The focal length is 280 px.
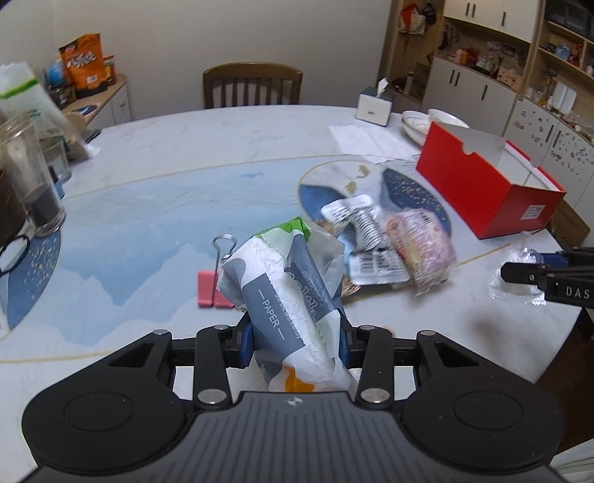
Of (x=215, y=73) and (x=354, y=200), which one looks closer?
(x=354, y=200)

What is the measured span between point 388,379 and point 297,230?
91 mm

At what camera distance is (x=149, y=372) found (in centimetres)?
6.6

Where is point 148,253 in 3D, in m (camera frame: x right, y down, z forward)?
(-0.168, 0.007, 0.291)

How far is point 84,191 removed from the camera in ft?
1.198

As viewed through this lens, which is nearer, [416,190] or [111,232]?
[111,232]

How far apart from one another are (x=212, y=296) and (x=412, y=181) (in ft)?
1.307

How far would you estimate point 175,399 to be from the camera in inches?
2.18

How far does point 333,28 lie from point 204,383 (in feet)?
4.886

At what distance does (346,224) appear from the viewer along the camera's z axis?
0.287 m

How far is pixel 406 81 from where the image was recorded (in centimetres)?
251.0

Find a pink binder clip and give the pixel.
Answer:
[212,286]

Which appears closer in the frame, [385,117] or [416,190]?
[416,190]

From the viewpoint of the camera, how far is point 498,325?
0.262m

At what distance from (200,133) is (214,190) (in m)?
0.219

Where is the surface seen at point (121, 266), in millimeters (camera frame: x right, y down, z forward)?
(-196, 21, 274)

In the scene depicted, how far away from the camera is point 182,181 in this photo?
396 mm

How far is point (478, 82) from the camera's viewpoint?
1642 millimetres
